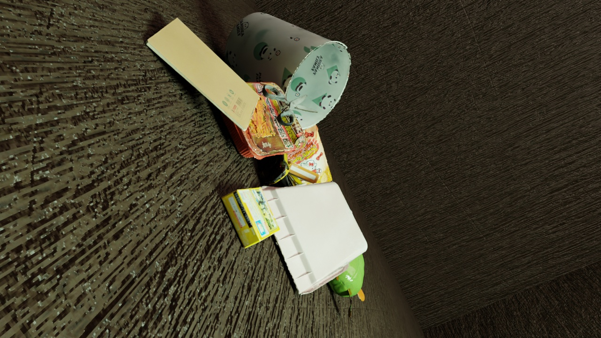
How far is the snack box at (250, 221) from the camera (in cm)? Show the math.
Endpoints: (239, 189), (262, 240)
Physical size ~ 9.4 cm
Size in the image = sqrt((262 - 239)**2 + (240 - 189)**2) = 56 px
Focal length ~ 430 px
Depth = focal length * physical size / size in the image = 430 * 9.4 / 56 = 72.2 cm
